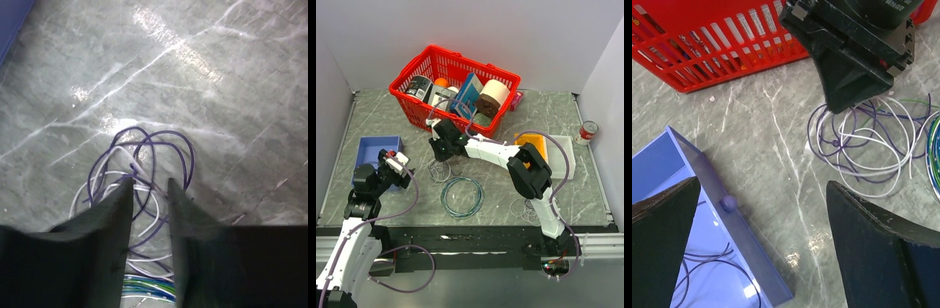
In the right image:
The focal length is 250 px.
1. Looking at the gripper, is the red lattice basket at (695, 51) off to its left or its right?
Pretty sure it's left.
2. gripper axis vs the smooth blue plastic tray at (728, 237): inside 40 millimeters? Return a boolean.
false
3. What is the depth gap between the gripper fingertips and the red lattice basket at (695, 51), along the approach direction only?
Approximately 24 centimeters.
